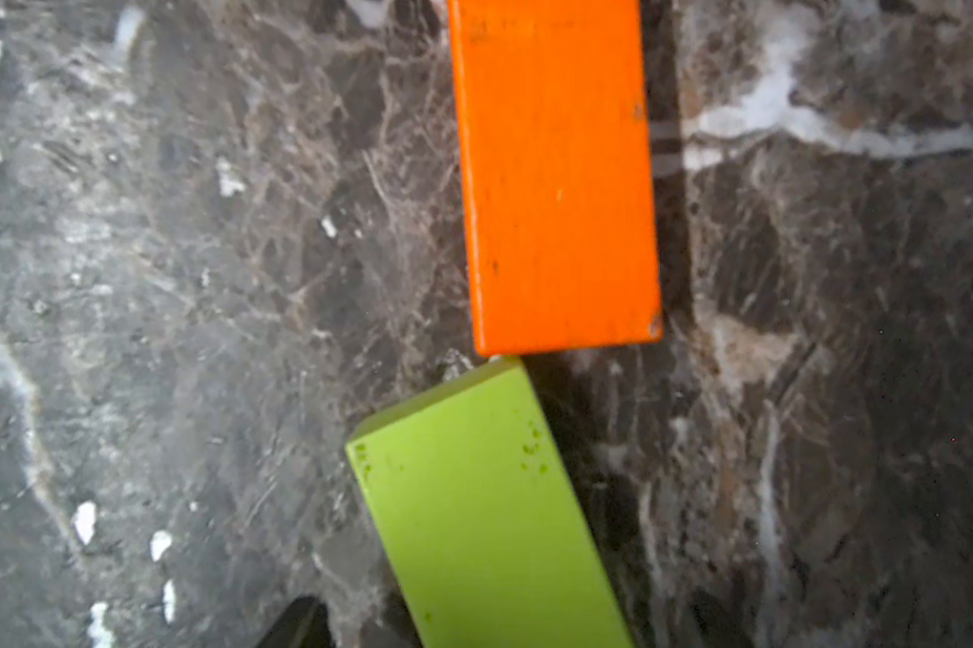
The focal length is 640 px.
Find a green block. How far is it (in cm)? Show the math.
Pixel: (457, 467)
Opposite edges: (415, 625), (597, 553)
Apparent span = √((597 − 415)² + (625 − 553)²) = 196 px
Real span ≈ 2.9 cm
Depth = focal length × real span ÷ apparent span = 640 × 2.9 ÷ 196 = 9.5 cm
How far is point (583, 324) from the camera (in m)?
0.097
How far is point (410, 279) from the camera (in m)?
0.111
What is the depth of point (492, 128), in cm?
9.7
